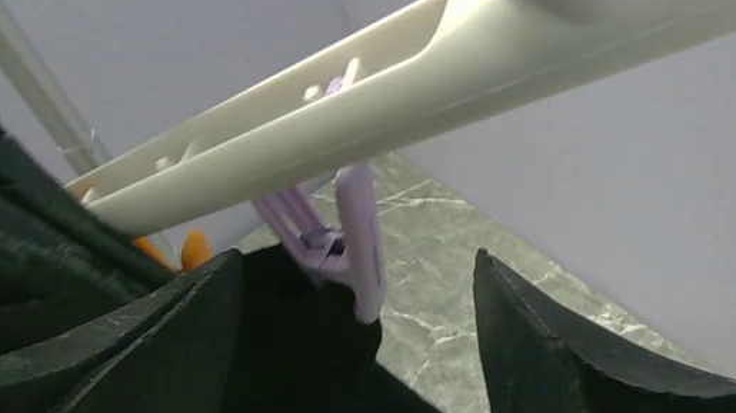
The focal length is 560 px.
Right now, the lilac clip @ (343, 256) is 5 mm from the gripper tips.
